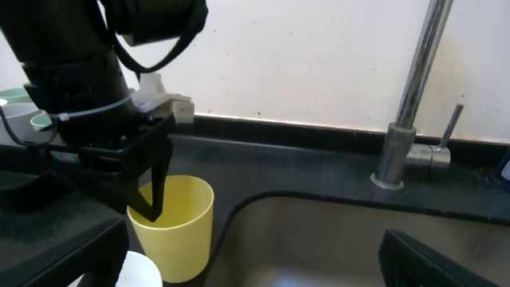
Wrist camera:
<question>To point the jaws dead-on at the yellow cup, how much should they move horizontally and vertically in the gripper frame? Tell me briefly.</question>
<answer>The offset is 6.9cm left and 10.0cm down.</answer>
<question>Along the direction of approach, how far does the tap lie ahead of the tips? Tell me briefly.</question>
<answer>26.1cm more.</answer>
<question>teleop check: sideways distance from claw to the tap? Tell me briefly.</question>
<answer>21.3cm right to line up with the tap.</answer>
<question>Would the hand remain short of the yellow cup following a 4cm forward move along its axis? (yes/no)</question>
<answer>Yes</answer>
